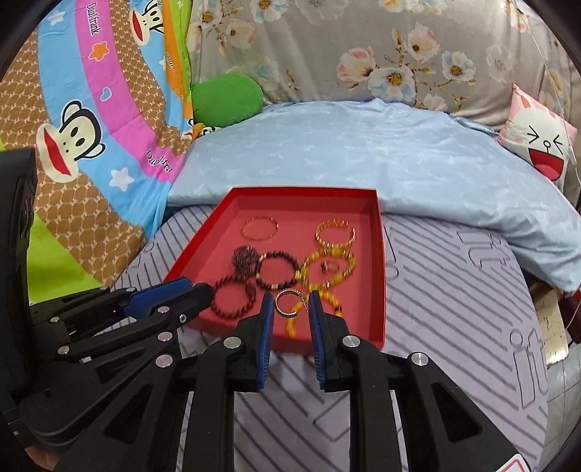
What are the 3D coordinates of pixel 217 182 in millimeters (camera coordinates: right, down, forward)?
(-148, -124, 418)

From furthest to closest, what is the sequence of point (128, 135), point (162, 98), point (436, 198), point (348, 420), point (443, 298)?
1. point (162, 98)
2. point (128, 135)
3. point (436, 198)
4. point (443, 298)
5. point (348, 420)

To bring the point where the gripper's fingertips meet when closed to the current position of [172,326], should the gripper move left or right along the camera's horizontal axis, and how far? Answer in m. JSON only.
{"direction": "left", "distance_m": 0.059}

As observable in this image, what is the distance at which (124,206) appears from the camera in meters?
0.389

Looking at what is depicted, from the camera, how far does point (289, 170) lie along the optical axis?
424 mm

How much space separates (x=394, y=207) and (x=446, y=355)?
9.02 inches

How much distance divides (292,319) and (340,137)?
1.631 ft

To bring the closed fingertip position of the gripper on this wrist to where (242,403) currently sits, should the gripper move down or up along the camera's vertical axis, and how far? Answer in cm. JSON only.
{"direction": "down", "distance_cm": 11.3}

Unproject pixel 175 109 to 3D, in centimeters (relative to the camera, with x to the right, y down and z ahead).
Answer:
(-40.3, -46.8, 59.8)

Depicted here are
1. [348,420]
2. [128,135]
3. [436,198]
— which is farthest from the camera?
[128,135]

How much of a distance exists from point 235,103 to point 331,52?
1.570ft

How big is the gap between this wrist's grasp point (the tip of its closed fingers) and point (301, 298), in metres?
0.122

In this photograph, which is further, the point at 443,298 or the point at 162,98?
the point at 162,98

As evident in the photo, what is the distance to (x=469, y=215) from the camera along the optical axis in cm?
28.6

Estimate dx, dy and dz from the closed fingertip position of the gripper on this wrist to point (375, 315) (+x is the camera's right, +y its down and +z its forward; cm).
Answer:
(8.3, 3.5, 7.7)

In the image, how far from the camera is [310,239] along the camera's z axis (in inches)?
12.73

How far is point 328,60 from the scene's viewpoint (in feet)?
2.374

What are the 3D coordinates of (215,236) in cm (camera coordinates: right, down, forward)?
(-11.7, -1.2, 33.4)

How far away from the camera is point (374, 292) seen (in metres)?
0.238

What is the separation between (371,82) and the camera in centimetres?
76.6

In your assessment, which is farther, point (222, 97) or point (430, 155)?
point (222, 97)

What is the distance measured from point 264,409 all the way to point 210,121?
3.171 feet

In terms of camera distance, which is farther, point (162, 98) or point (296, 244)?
point (162, 98)

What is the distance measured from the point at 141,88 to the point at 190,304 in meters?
0.708

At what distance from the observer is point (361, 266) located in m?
0.273

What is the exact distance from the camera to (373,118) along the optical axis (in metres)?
0.695

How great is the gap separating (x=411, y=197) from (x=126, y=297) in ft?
1.231
